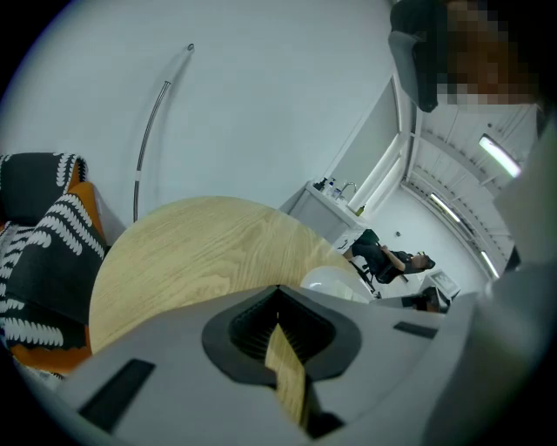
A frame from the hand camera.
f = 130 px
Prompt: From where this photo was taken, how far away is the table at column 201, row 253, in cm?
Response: 20.1 cm.

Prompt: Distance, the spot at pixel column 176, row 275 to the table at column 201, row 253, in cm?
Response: 5.7 cm.

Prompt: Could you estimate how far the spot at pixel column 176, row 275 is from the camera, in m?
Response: 0.151 m.

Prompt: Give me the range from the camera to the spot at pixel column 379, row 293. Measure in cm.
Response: 196.1 cm.

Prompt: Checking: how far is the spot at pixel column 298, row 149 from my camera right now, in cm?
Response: 76.1 cm.

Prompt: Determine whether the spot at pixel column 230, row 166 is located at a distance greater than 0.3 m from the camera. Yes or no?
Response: Yes.

